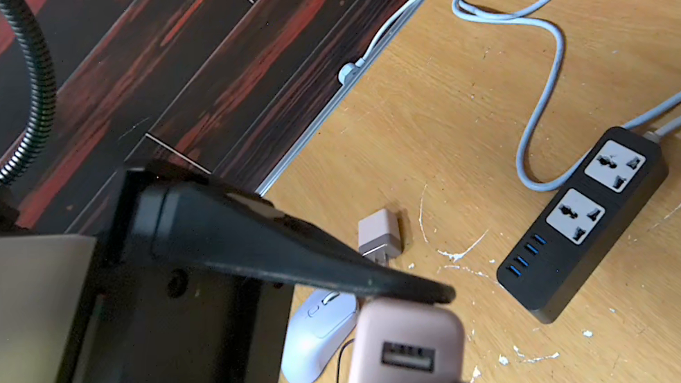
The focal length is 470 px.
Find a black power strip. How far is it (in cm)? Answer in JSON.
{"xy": [602, 197], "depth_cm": 36.5}
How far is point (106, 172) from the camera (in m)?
0.641
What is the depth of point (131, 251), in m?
0.127
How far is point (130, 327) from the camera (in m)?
0.118
